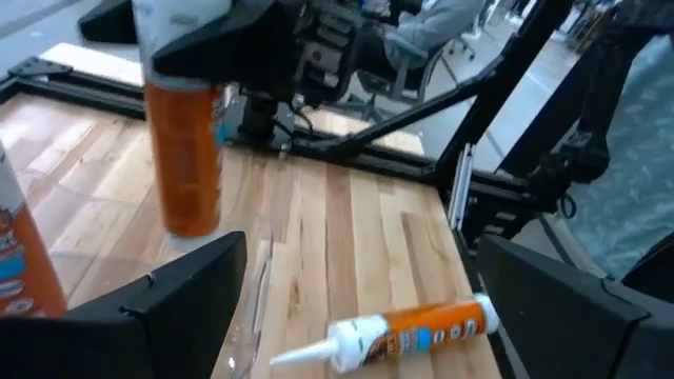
distance, fingertips to the orange sealant tube @ (x=32, y=293) = 28.8 centimeters
